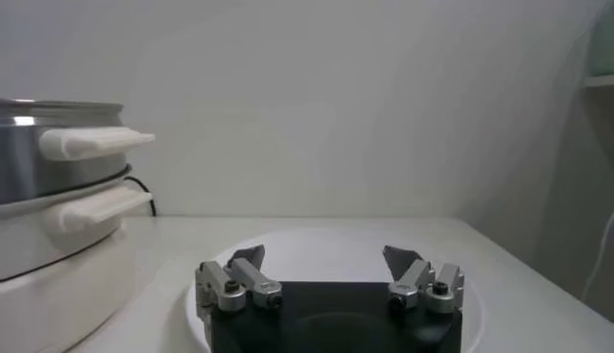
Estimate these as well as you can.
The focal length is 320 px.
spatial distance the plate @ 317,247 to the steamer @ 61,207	325 millimetres
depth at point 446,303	141 millimetres
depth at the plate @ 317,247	485 millimetres
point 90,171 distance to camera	284 millimetres
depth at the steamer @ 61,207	253 millimetres
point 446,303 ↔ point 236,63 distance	569 millimetres
